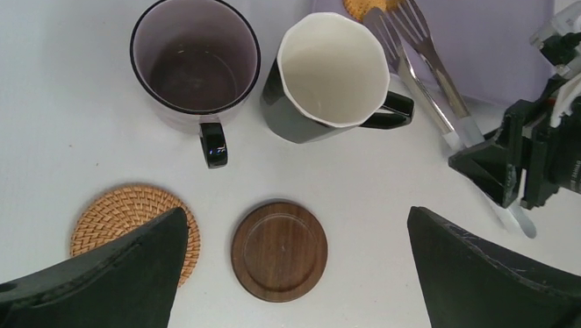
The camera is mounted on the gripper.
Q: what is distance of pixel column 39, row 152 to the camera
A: 0.309 metres.
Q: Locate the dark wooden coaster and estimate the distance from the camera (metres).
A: column 279, row 250, 0.342 metres
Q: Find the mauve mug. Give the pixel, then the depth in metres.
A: column 194, row 62, 0.344 metres
